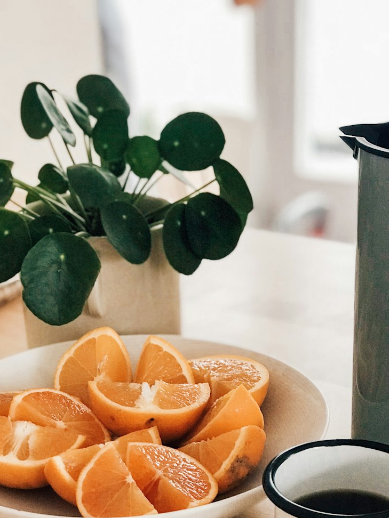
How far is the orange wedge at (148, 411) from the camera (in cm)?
69.4
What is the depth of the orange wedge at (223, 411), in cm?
67.4
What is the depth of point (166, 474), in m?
0.610
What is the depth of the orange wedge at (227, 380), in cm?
76.8
